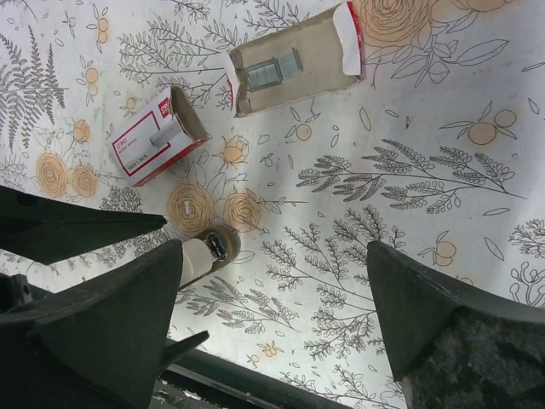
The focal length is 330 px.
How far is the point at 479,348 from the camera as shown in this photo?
0.067 m

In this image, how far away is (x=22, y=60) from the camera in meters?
0.274

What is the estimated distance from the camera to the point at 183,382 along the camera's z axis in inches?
10.66

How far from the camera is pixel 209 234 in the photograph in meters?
0.216

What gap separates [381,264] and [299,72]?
11.6 centimetres

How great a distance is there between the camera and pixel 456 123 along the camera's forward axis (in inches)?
6.33

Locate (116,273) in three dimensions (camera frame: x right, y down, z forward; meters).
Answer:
(-0.049, 0.020, 0.102)

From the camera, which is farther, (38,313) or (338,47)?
(338,47)

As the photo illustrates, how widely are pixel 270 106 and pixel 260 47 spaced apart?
0.035 meters

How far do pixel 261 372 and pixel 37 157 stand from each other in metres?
0.262

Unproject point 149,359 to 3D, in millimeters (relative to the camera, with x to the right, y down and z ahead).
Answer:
(-42, 51, 111)

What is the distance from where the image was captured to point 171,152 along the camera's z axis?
214 millimetres

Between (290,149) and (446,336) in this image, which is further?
(290,149)

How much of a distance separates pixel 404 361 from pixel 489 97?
0.412 ft

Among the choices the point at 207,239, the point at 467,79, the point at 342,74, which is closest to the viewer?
the point at 467,79

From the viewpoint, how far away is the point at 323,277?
0.203 m

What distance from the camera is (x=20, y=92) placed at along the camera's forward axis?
28.2 cm

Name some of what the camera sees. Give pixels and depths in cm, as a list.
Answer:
- silver staple strip [272,70]: 19.1 cm
